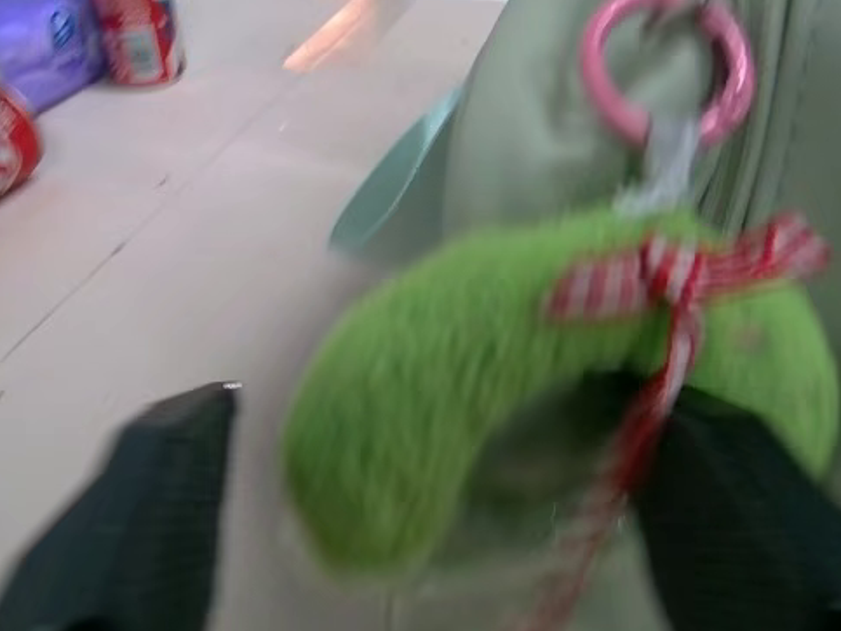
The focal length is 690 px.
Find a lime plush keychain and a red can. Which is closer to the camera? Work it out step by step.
Lime plush keychain: at (512, 314), depth ≈ 8.2 cm
Red can: at (134, 4), depth ≈ 43.6 cm
Depths: 8.2 < 43.6
Closer: lime plush keychain
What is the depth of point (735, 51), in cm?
10.2
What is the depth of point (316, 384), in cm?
8.9
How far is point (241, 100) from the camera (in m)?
0.453
